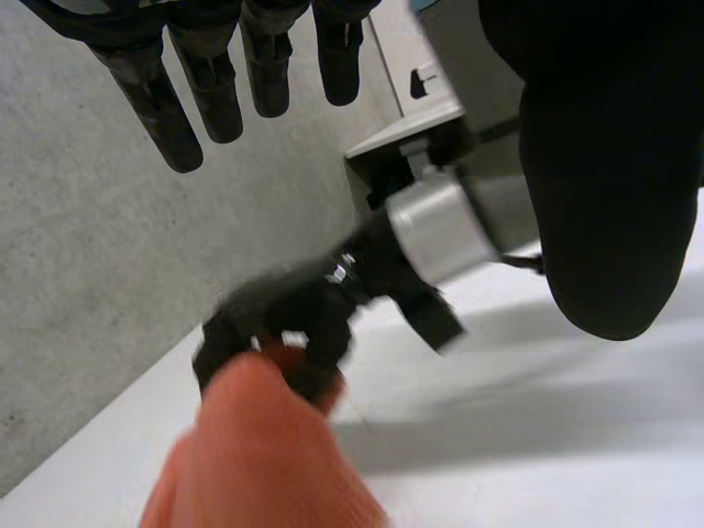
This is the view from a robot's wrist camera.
**Depth reading at the surface at [213, 277]?**
It's roughly 98 cm from the lens.

**Where along the depth axis is the surface at [394, 99], counting from the camera?**
That's 257 cm.

**Looking at this photo, would you say the surface at [366, 328] is nearer to the camera than the surface at [338, 219]? (yes/no)**
Yes

**What's the depth of the surface at [167, 325] in this frame?**
84 cm.

**How far does the surface at [442, 103] lie from the point of view of this shot?**
194 cm from the camera.

**Give me the range from the camera to the surface at [301, 74].**
I'd say 158 cm.

**How far does the surface at [301, 74] sit from the surface at [442, 103]?**
Best guess: 69 cm.

**Kindly provide the distance between the surface at [167, 325] and the surface at [338, 219].**
That's roughly 87 cm.

